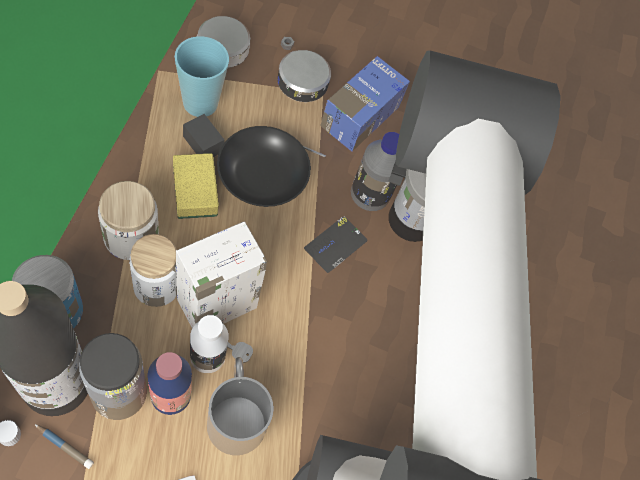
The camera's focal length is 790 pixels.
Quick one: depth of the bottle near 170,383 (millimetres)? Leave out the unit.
937
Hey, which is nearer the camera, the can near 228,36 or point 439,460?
point 439,460
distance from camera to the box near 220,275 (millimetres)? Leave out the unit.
955
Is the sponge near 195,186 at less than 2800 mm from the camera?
yes
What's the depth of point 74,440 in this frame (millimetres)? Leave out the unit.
1005
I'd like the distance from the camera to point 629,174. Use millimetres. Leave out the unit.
1326
